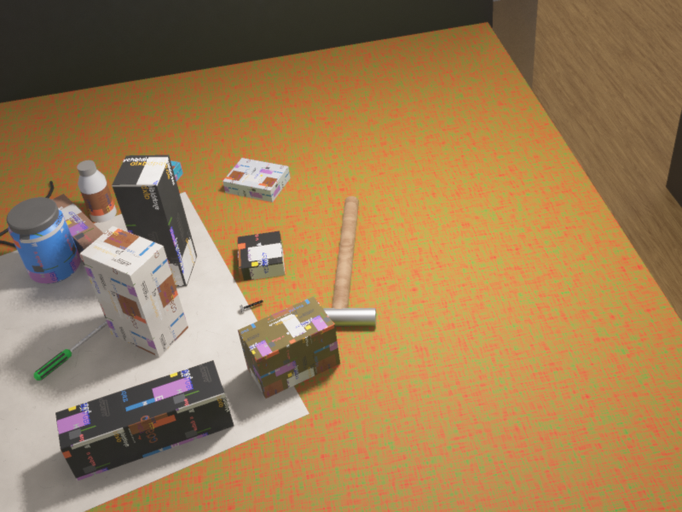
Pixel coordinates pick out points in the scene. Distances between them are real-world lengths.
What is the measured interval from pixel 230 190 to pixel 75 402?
49.1 cm

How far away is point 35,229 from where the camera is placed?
1320mm

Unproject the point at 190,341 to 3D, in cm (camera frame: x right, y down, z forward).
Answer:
(-22.5, 12.8, 127.1)

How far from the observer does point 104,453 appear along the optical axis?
109.0 cm

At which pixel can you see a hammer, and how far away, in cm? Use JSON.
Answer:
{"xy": [345, 272], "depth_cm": 131.6}

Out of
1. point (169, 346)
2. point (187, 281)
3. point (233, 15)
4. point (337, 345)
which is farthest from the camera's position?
point (233, 15)

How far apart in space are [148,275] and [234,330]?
173mm

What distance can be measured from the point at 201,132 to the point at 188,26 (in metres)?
0.275

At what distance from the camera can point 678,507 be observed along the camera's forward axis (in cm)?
99.9

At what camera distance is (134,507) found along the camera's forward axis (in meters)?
1.069

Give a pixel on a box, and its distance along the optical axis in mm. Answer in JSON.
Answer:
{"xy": [260, 256], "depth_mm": 1356}

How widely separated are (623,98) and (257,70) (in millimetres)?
1955

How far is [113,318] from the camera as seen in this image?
1.255 m

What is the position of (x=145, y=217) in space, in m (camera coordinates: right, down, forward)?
(-0.293, -0.058, 1.268)

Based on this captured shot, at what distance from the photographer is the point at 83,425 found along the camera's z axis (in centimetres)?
108.2

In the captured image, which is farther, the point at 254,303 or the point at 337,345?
the point at 254,303

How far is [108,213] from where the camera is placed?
59.13 inches

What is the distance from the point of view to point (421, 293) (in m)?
1.300
